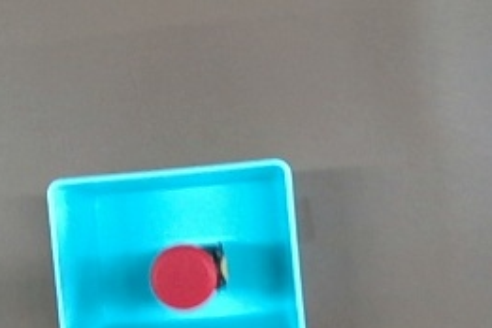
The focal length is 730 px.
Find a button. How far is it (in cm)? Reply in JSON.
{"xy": [185, 279], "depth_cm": 41.3}
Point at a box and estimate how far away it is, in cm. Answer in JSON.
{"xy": [80, 281], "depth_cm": 45.9}
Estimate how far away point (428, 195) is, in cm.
47.5
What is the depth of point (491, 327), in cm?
47.2
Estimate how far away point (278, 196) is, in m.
0.48
